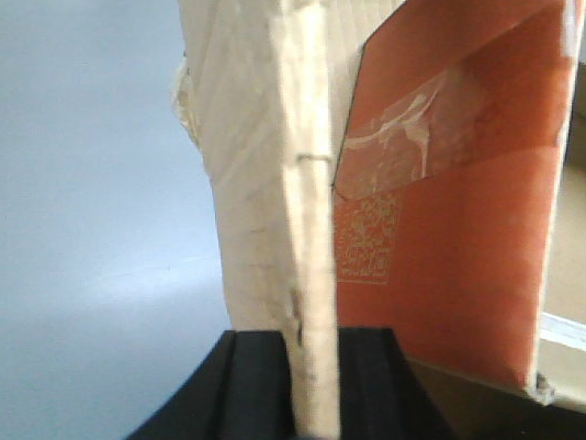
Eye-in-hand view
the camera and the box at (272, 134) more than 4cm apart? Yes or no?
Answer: Yes.
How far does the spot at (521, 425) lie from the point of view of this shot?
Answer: 31.0cm.
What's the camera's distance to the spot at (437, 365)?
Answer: 18.4cm.
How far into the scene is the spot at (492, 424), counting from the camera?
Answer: 30.8cm.
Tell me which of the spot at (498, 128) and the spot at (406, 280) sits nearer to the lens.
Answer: The spot at (498, 128).
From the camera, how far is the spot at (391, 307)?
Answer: 21.1cm.
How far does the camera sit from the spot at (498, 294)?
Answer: 15.7cm.
